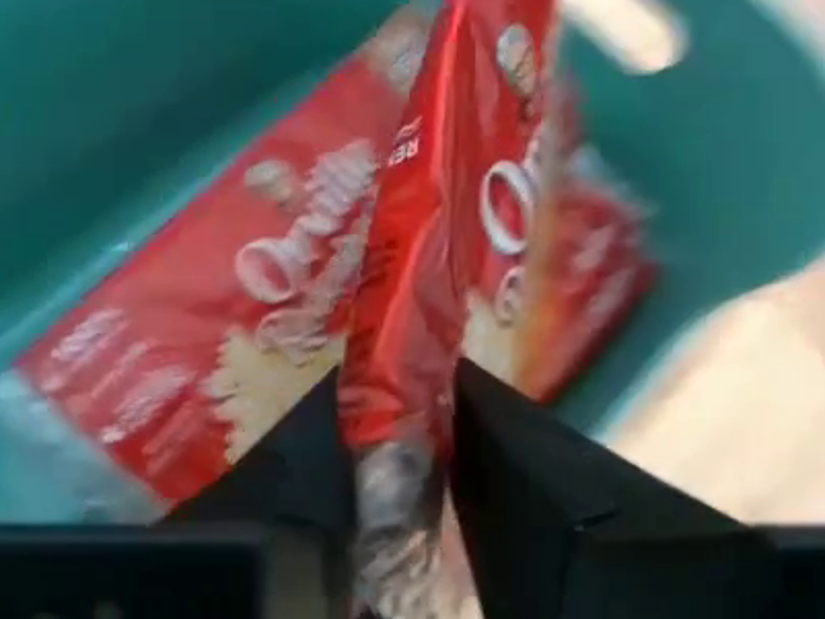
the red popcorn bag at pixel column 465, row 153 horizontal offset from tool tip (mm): 7 right
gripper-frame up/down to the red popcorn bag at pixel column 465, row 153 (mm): 40 up
